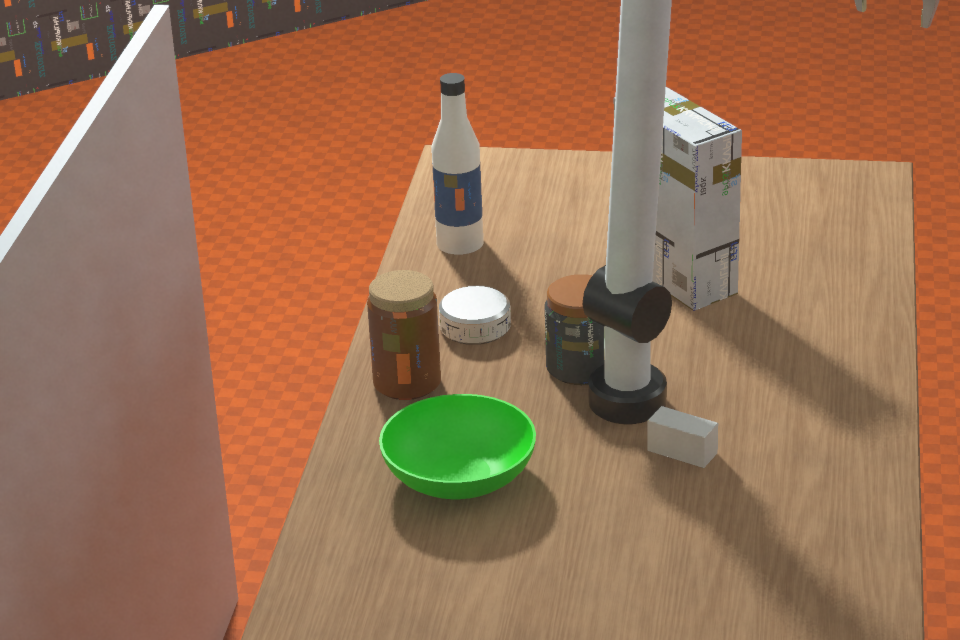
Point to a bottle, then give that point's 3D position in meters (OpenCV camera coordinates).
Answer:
(456, 173), at (-0.029, -0.181, 2.812)

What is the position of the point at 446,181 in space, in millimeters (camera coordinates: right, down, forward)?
(-42, -172, 2820)

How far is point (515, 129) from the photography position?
16.450 ft

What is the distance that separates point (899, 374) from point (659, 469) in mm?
334

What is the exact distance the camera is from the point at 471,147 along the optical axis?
2.81 metres

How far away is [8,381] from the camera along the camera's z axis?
8.355 ft

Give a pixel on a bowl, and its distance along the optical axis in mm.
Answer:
(457, 445), 2498 mm

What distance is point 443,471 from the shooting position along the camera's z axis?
246.0cm

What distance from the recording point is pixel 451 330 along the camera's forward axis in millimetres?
2683

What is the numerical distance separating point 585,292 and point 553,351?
0.12m

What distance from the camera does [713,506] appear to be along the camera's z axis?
94.27 inches

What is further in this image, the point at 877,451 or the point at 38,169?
the point at 38,169

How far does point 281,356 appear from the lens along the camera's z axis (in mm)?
4245

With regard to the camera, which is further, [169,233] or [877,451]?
[169,233]

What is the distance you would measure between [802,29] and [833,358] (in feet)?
9.50

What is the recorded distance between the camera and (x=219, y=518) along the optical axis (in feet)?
11.45

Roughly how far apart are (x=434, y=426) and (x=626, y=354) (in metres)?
0.23

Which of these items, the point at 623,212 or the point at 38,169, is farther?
the point at 38,169

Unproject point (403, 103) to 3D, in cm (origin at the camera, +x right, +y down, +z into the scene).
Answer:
(-17.3, -49.0, 514.7)
